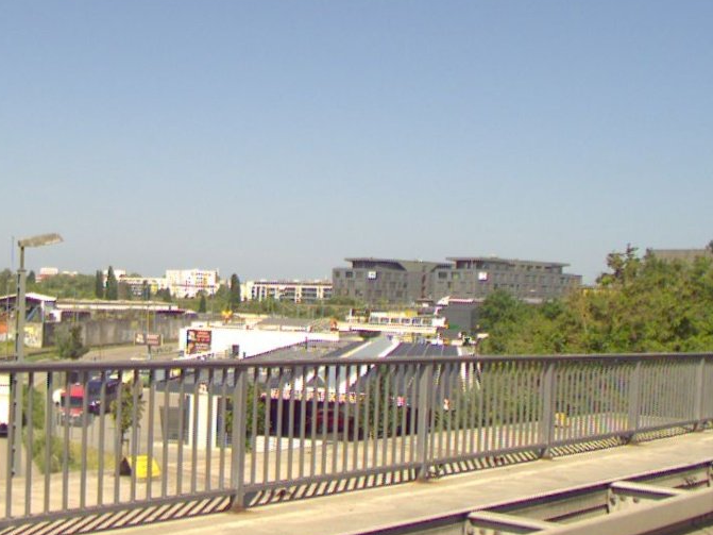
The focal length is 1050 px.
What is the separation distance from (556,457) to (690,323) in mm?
50190

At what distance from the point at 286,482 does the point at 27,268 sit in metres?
12.0

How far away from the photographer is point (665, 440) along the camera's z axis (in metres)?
13.2

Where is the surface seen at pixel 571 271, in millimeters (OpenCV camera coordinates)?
(6145, 177, 34299)

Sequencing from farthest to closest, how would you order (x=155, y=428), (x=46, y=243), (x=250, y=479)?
(x=46, y=243), (x=250, y=479), (x=155, y=428)

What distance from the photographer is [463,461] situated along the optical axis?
10.3 metres

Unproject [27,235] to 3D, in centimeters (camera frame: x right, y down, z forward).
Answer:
(-578, -57, 1806)

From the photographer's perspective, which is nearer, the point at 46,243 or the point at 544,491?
the point at 544,491

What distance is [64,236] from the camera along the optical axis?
60.5ft

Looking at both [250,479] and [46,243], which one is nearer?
[250,479]

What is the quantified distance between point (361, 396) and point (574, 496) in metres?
1.79

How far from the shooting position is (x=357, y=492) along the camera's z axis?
8.00 m

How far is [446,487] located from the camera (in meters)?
8.59

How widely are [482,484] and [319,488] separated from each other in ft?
4.84

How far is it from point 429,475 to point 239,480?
1.73 m

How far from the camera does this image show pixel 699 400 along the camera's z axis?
14.8 metres

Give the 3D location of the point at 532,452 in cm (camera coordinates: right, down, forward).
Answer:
(170, 180, 1129)

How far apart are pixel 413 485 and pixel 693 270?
222ft

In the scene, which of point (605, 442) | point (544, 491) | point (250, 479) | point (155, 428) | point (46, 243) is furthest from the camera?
point (46, 243)

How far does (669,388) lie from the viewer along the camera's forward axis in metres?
13.8

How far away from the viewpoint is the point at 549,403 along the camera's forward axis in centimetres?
1092

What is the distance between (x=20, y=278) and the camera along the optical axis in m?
18.1
